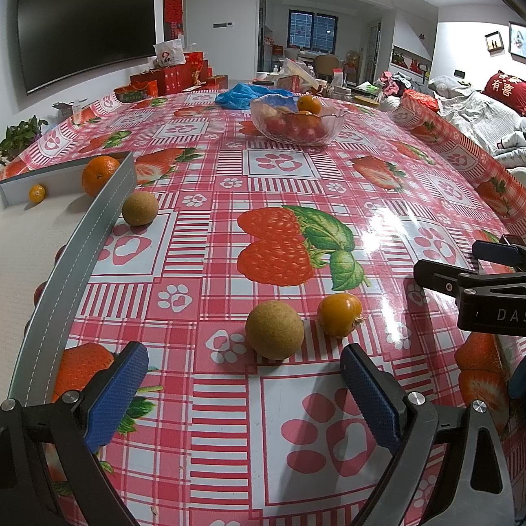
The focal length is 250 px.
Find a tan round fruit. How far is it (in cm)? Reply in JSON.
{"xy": [274, 329], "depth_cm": 10.4}
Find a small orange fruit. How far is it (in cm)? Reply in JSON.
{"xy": [340, 309], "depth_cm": 11.3}
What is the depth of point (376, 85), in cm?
190.8
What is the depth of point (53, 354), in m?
0.10
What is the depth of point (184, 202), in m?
0.20
